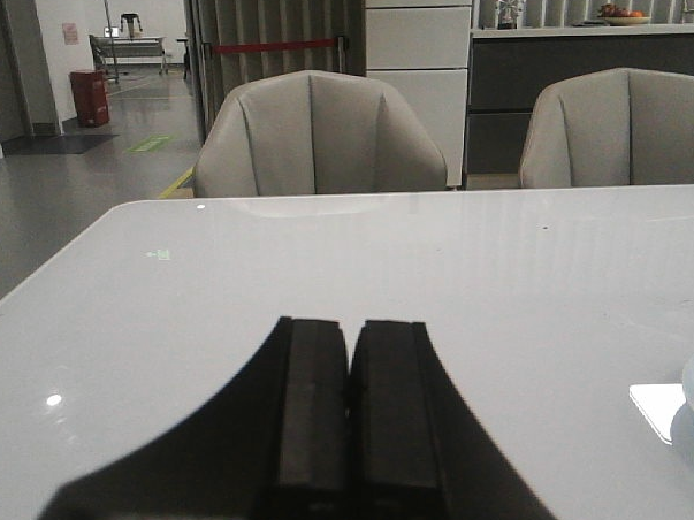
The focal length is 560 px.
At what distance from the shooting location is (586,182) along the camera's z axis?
1.068m

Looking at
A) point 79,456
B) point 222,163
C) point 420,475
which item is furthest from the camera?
point 222,163

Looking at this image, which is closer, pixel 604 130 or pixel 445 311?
pixel 445 311

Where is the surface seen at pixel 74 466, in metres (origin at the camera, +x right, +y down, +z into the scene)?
(-0.173, 0.130, 0.369)

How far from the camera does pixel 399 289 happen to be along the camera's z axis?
1.930ft

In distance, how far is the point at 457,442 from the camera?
82 millimetres

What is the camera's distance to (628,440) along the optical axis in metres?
0.375

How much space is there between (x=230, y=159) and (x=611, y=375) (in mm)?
822

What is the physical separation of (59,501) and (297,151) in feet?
3.728

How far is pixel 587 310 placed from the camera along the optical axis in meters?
0.537

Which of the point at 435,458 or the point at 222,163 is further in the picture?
the point at 222,163

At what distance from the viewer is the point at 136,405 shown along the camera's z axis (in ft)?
1.392

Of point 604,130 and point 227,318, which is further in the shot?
point 604,130

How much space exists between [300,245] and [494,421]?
0.379 meters

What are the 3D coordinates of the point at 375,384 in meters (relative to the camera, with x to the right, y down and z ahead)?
(0.005, 0.021, 0.094)

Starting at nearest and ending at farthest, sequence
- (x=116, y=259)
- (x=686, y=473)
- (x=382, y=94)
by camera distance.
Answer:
1. (x=686, y=473)
2. (x=116, y=259)
3. (x=382, y=94)

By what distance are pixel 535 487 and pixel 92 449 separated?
28.2 centimetres

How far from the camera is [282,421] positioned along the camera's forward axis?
0.280 ft

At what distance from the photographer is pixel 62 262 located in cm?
68.2

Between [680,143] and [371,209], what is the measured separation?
64.1 cm

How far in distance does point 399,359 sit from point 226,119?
1079 mm

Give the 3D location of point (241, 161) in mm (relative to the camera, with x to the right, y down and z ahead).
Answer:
(-208, -194, 1104)

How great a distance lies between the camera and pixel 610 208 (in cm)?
81.1
